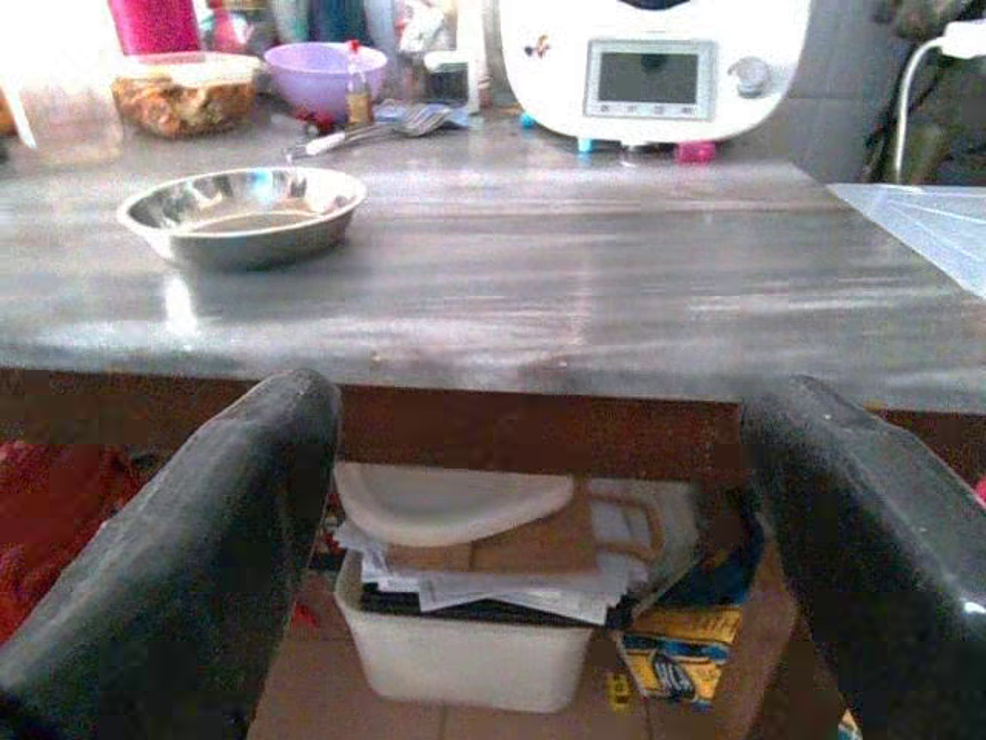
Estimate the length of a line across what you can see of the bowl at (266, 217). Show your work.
Physical span ≈ 12.3 cm
Edges: (126, 226), (352, 213)
Apparent span = √((352 − 126)² + (226 − 213)²) = 226 px
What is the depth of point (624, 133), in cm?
59.1
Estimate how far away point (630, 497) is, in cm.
83.8
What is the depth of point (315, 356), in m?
0.28
